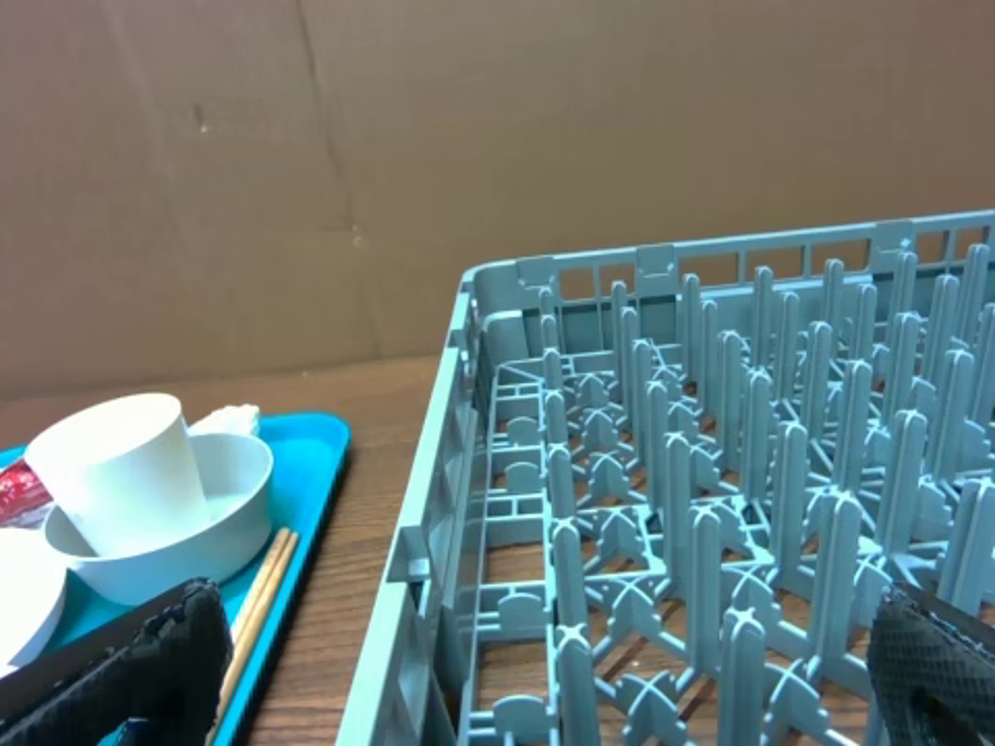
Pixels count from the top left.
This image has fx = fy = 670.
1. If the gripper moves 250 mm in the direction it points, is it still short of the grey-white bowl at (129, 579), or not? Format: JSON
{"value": false}
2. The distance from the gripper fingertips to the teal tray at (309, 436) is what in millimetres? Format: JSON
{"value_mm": 446}
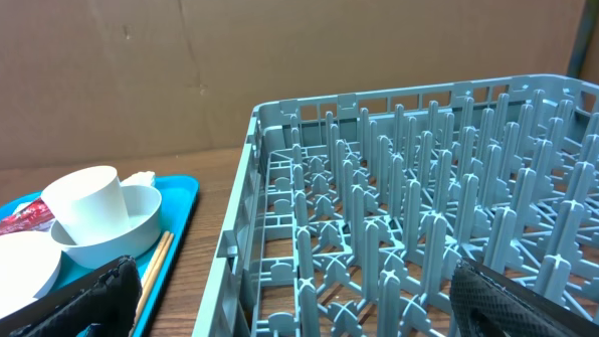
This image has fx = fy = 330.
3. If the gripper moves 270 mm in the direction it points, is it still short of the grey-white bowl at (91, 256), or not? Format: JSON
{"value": false}
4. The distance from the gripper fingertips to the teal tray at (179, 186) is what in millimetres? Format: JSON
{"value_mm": 445}
